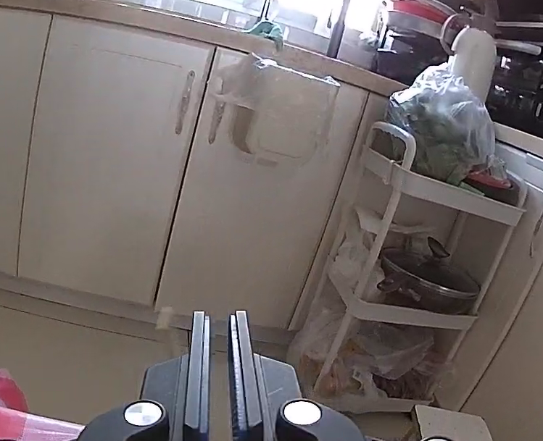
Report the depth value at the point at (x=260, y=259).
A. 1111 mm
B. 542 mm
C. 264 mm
A. 1111 mm
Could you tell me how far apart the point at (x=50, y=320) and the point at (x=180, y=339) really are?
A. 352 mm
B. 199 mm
A. 352 mm
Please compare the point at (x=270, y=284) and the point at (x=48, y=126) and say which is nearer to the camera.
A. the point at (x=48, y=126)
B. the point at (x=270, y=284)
A. the point at (x=48, y=126)
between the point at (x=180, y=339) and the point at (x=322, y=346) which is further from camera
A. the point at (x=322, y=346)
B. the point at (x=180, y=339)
B. the point at (x=180, y=339)
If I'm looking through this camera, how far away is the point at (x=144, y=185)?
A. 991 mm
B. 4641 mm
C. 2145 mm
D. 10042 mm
A. 991 mm
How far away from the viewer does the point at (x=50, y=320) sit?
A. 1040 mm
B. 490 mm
A. 1040 mm
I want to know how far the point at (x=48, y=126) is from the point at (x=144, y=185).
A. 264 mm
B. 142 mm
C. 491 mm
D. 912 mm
A. 264 mm
